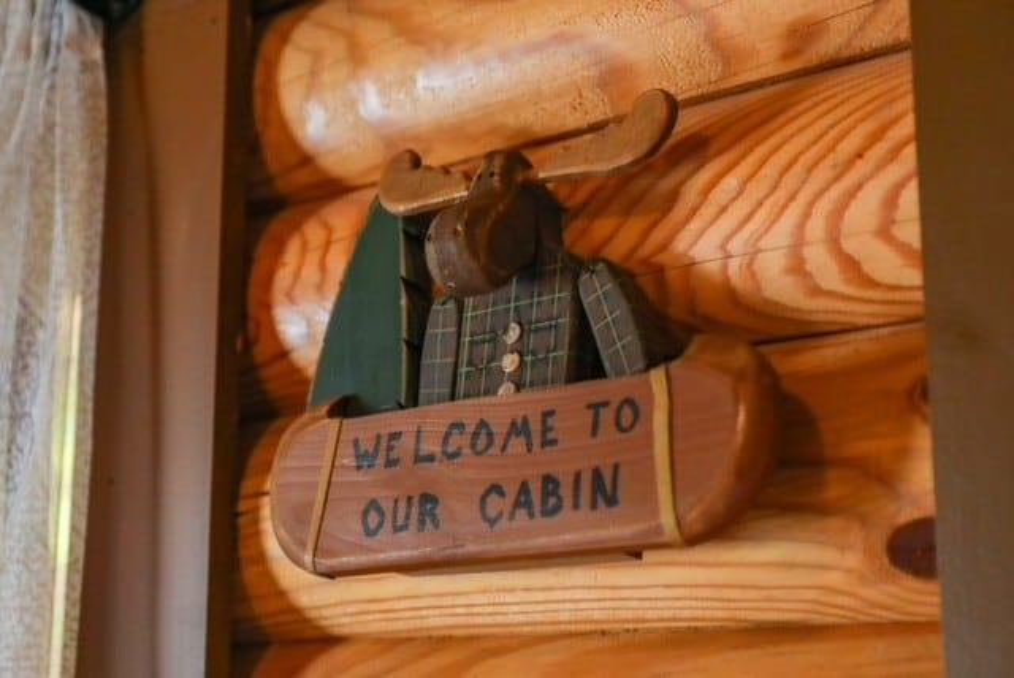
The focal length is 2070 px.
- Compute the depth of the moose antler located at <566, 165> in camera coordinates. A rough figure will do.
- 1.5 meters.
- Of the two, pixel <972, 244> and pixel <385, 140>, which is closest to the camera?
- Pixel <972, 244>.
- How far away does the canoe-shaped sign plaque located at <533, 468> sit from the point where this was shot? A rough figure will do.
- 1.4 meters.
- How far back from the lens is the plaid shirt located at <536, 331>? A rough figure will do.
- 1.5 meters.
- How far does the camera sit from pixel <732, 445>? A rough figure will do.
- 1.4 meters.
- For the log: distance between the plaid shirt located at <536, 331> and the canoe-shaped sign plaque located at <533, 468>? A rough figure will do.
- 0.1 meters.
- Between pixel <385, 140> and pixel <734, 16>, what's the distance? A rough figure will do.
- 0.3 meters.
